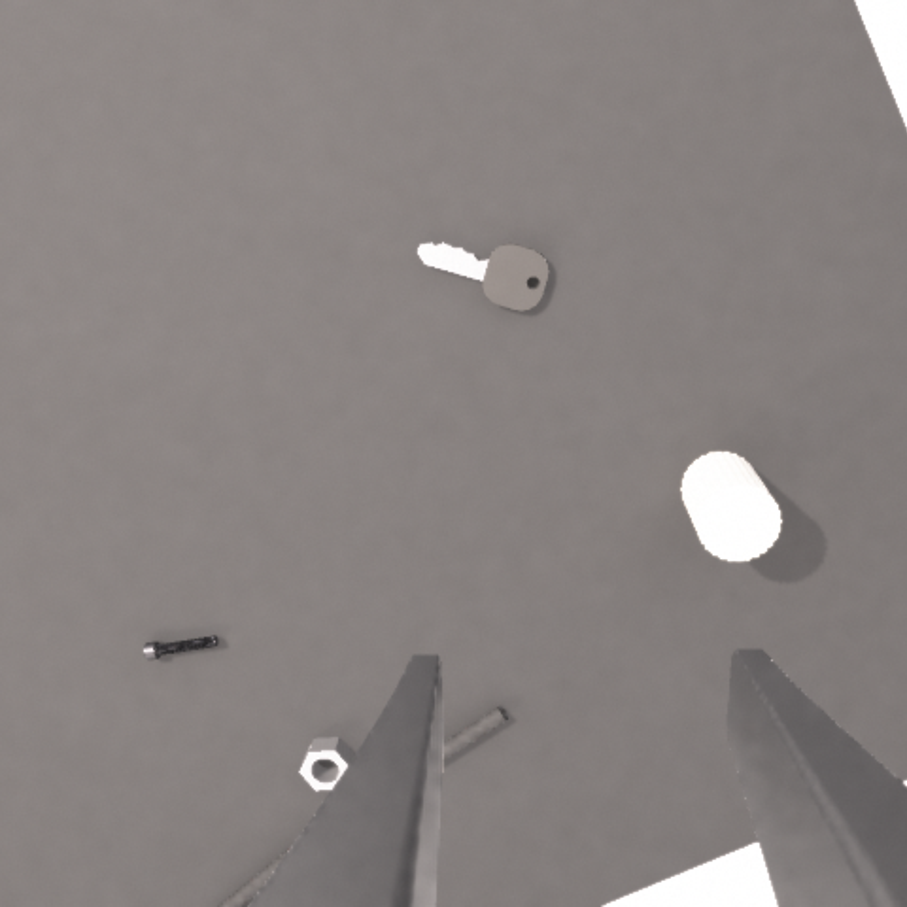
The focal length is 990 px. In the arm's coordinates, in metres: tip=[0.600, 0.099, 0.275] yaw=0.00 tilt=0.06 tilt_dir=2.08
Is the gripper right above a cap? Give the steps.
Cap: pixel (730, 507)
Going straight down, the gripper lands at: (544, 341)
Error right in the picture ≈ 0.053 m
Error up in the picture ≈ -0.044 m
Picture right, in the arm's axes = (cos(yaw), sin(yaw)) = (cos(0.00), sin(0.00)) = (1.000, 0.000)
Picture up, in the arm's axes = (-sin(yaw), cos(yaw)) = (0.000, 1.000)
Move = error right · picture right + error up · picture up = 0.053 · (1.000, 0.000) + (-0.044) · (0.000, 1.000) = (0.053, -0.044) m
New position = tip + move = (0.600, 0.099) + (0.053, -0.044) = (0.653, 0.055) m
Distance to move = √(0.053² + (-0.044)²) = 0.069 m
Lined up (within 0.02 m)? 0.069 ≥ 0.02, so no
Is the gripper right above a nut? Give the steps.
Nut: pixel (327, 751)
Going straight down, the gripper lands at: (544, 341)
Error right in the picture ≈ -0.078 m
Error up in the picture ≈ -0.143 m
Picture right, in the arm's axes = (cos(yaw), sin(yaw)) = (cos(0.00), sin(0.00)) = (1.000, 0.000)
Picture up, in the arm's axes = (-sin(yaw), cos(yaw)) = (0.000, 1.000)
Move = error right · picture right + error up · picture up = -0.078 · (1.000, 0.000) + (-0.143) · (0.000, 1.000) = (-0.078, -0.143) m
New position = tip + move = (0.600, 0.099) + (-0.078, -0.143) = (0.522, -0.044) m
Distance to move = √((-0.078)² + (-0.143)²) = 0.163 m
Lined up (within 0.02 m)? 0.163 ≥ 0.02, so no
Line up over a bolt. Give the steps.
Bolt: pixel (159, 650)
Going straight down, the gripper lands at: (544, 341)
Error right in the picture ≈ -0.134 m
Error up in the picture ≈ -0.105 m
Picture right, in the arm's axes = (cos(yaw), sin(yaw)) = (cos(0.00), sin(0.00)) = (1.000, 0.000)
Picture up, in the arm's axes = (-sin(yaw), cos(yaw)) = (0.000, 1.000)
Move = error right · picture right + error up · picture up = -0.134 · (1.000, 0.000) + (-0.105) · (0.000, 1.000) = (-0.134, -0.105) m
New position = tip + move = (0.600, 0.099) + (-0.134, -0.105) = (0.466, -0.006) m
Distance to move = √((-0.134)² + (-0.105)²) = 0.170 m
Lined up before moving (within 0.02 m)? 0.170 ≥ 0.02, so no
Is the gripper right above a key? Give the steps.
Key: pixel (496, 271)
Going straight down, the gripper lands at: (544, 341)
Error right in the picture ≈ -0.015 m
Error up in the picture ≈ 0.023 m
Picture right, in the arm's axes = (cos(yaw), sin(yaw)) = (cos(0.00), sin(0.00)) = (1.000, 0.000)
Picture up, in the arm's axes = (-sin(yaw), cos(yaw)) = (0.000, 1.000)
Move = error right · picture right + error up · picture up = -0.015 · (1.000, 0.000) + 0.023 · (0.000, 1.000) = (-0.015, 0.023) m
New position = tip + move = (0.600, 0.099) + (-0.015, 0.023) = (0.585, 0.122) m
Distance to move = √((-0.015)² + 0.023²) = 0.027 m
Lined up (within 0.02 m)? 0.027 ≥ 0.02, so no
